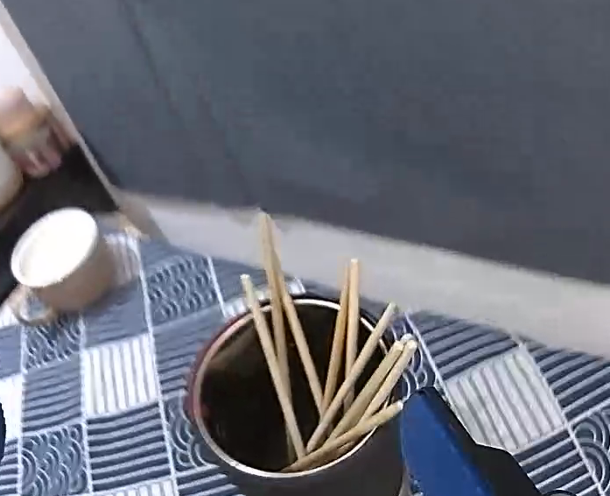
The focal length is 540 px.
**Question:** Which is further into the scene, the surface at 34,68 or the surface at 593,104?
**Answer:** surface at 34,68

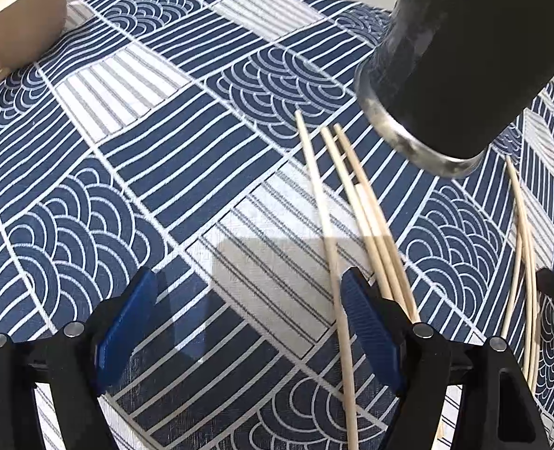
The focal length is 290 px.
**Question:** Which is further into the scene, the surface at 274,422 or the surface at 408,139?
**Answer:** surface at 408,139

